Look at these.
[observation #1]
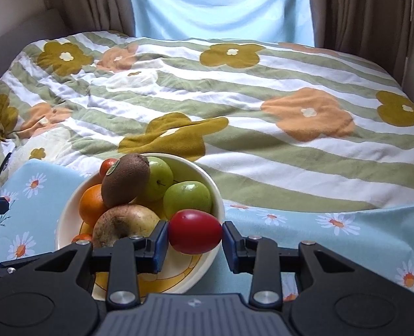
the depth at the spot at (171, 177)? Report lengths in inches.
About 11.1 inches from the camera.
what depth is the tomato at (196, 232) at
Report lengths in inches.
About 5.0 inches from the camera.
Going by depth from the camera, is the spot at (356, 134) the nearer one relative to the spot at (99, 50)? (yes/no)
Yes.
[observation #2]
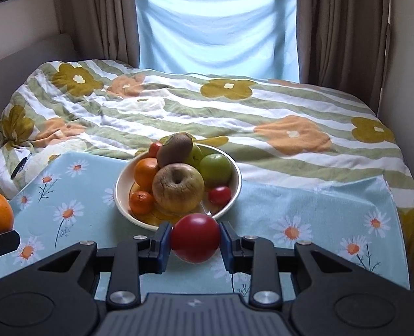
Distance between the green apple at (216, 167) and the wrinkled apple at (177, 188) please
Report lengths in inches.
approx 3.2 inches
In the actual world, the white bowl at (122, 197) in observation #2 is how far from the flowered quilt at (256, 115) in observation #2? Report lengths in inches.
They're about 29.0 inches apart.
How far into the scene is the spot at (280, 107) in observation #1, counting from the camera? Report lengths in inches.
Depth: 27.3 inches.
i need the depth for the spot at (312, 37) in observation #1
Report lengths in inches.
Approximately 46.8 inches.
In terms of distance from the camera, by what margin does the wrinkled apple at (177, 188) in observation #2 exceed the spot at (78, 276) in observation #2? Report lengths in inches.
Approximately 10.1 inches.
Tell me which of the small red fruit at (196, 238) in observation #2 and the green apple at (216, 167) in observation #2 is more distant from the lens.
The green apple, I'd say.
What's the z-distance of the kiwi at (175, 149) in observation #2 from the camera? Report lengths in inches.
I'd say 14.1 inches.
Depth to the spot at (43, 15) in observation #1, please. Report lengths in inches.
42.8 inches or so.
